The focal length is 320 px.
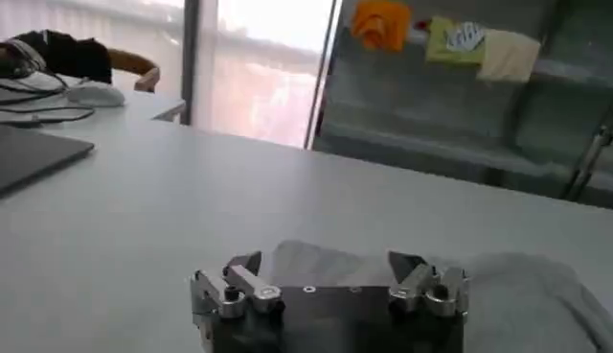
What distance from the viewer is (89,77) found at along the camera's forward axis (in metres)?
1.441

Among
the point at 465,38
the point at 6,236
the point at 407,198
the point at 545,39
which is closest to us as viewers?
the point at 6,236

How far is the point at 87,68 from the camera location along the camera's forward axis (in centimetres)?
143.0

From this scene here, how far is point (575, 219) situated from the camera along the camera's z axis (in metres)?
0.592

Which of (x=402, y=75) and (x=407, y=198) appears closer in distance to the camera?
(x=407, y=198)

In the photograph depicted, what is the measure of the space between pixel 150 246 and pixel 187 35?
1.622m

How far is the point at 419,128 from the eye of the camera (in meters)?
1.375

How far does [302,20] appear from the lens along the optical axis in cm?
156.7

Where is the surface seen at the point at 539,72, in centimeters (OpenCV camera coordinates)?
(81.8, -38.0, 110.3)

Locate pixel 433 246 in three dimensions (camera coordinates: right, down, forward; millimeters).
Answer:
(159, 82, 397)

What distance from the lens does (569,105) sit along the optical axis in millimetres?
1197

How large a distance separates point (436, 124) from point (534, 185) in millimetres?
491

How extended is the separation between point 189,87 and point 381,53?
1.031 meters

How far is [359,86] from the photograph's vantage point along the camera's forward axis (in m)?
1.475

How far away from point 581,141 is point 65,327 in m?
1.477

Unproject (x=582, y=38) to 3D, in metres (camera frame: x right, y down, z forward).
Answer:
(1.045, -0.537, 1.194)

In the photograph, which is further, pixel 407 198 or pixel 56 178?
pixel 407 198

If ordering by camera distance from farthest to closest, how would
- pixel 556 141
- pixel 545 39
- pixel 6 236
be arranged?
1. pixel 545 39
2. pixel 556 141
3. pixel 6 236

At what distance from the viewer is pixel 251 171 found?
49.1 cm

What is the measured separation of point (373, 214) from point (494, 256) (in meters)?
0.155

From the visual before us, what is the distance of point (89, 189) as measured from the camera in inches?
13.95

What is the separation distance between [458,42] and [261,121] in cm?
106.0

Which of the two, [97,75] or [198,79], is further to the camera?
[198,79]
